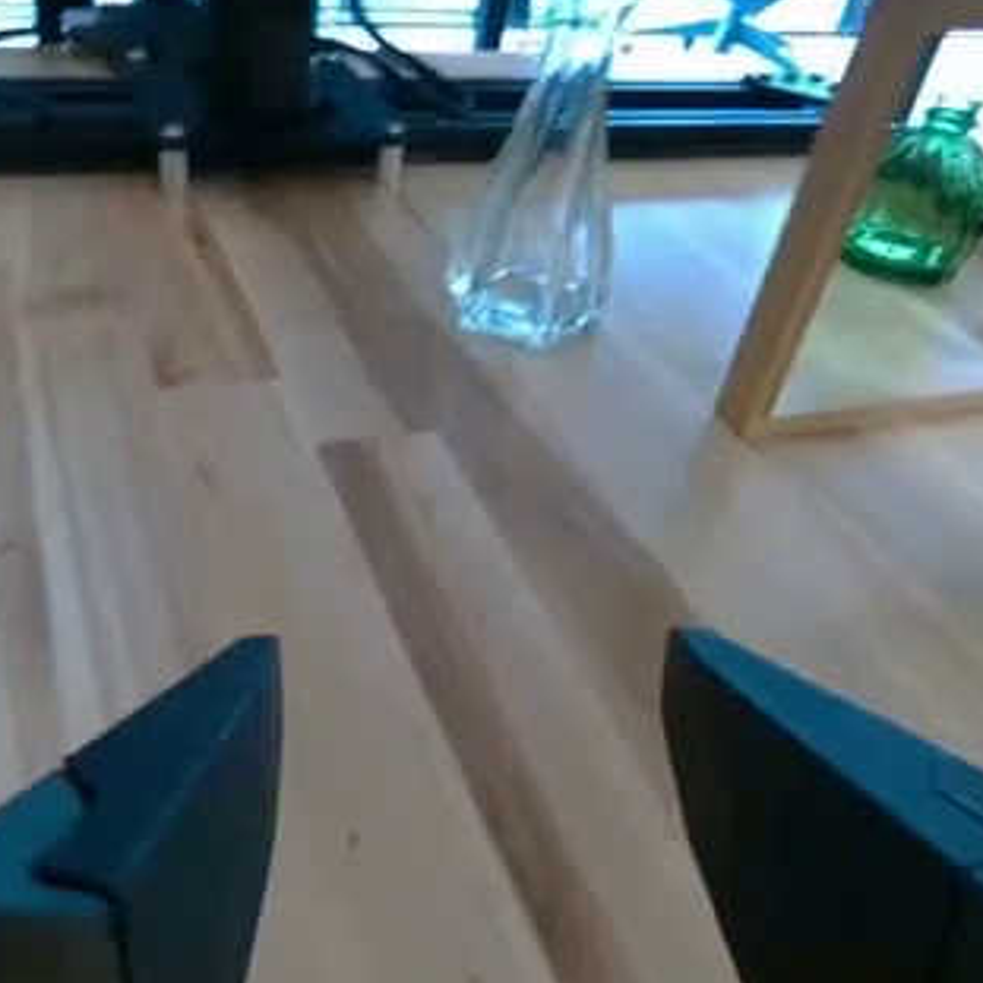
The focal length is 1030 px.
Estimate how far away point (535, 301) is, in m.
0.408
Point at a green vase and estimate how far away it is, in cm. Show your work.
Pixel: (940, 181)
Edge pixels: (892, 275), (977, 105)
Apparent size = sqrt((977 - 892)**2 + (275 - 105)**2) = 190 px
Real size ~ 8.3 cm
Depth = focal length * real size / apparent size = 1030 * 8.3 / 190 = 45.0 cm
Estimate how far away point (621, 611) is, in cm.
29.3
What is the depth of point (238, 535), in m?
0.300
